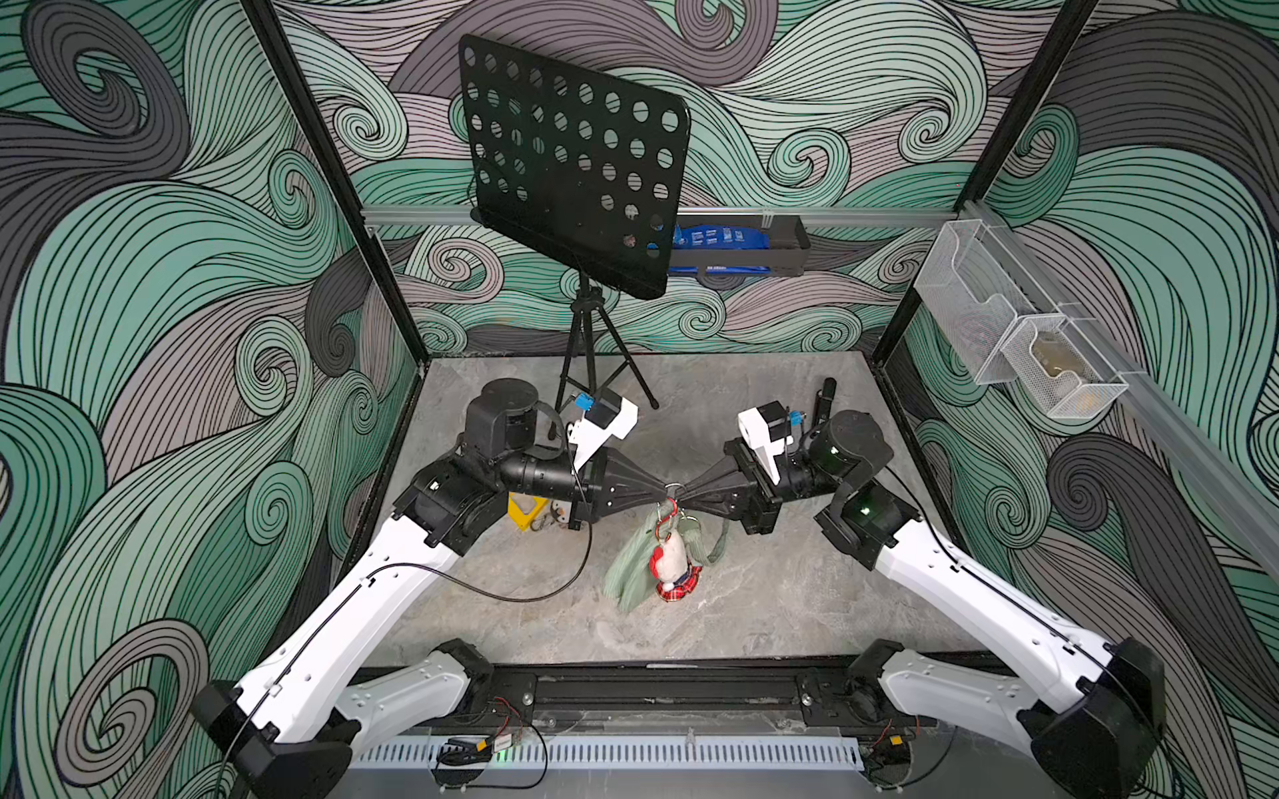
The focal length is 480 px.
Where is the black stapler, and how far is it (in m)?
(825, 396), 1.104 m
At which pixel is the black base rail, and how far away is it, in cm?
(756, 695), 75.9 cm
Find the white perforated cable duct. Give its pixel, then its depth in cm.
(821, 751), 70.9 cm
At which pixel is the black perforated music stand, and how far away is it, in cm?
(588, 169), 68.3 cm
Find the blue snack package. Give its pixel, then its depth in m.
(699, 236), 0.944 m
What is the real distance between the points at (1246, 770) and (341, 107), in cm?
151.8
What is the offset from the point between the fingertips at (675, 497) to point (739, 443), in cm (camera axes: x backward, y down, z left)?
-2.4, -5.9, -7.8
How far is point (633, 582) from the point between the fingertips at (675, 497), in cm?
11.0
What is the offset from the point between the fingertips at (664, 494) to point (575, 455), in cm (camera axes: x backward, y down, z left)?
2.5, -4.6, 9.7
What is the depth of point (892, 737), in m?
0.717
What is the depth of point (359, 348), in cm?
100.7
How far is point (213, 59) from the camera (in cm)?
65.8
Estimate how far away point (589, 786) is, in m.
0.681
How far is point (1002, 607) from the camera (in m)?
0.442
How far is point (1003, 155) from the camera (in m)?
0.863
